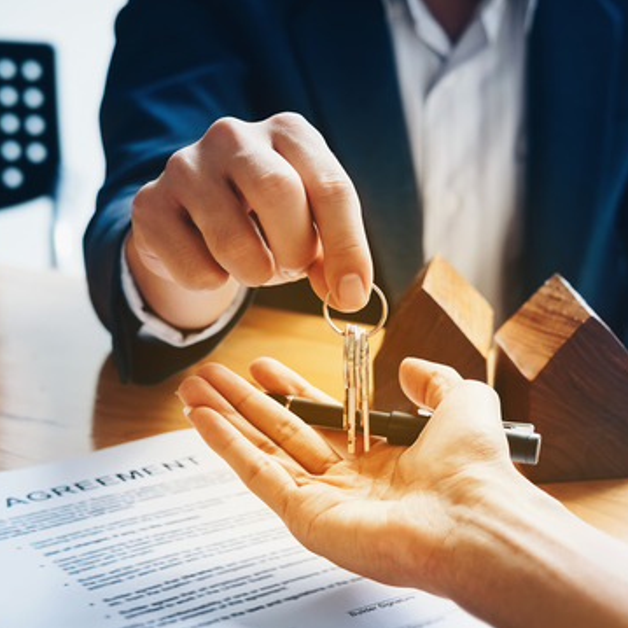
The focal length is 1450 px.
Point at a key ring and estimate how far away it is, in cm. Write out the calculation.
Position in the image: (373, 329)
Opposite edges: (324, 317), (387, 310)
Apparent size = √((387 − 324)² + (317 − 310)²) = 63 px
Actual size ≈ 3.0 cm
Depth = focal length × actual size / apparent size = 1450 × 3.0 / 63 = 69.0 cm
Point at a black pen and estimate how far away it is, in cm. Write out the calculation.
Position in the image: (403, 425)
Opposite edges: (270, 394), (539, 446)
Apparent size = √((539 − 270)² + (446 − 394)²) = 274 px
Actual size ≈ 12.7 cm
Depth = focal length × actual size / apparent size = 1450 × 12.7 / 274 = 67.2 cm
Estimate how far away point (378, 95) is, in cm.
103.4
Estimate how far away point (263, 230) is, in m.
0.675
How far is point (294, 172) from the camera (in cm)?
67.2
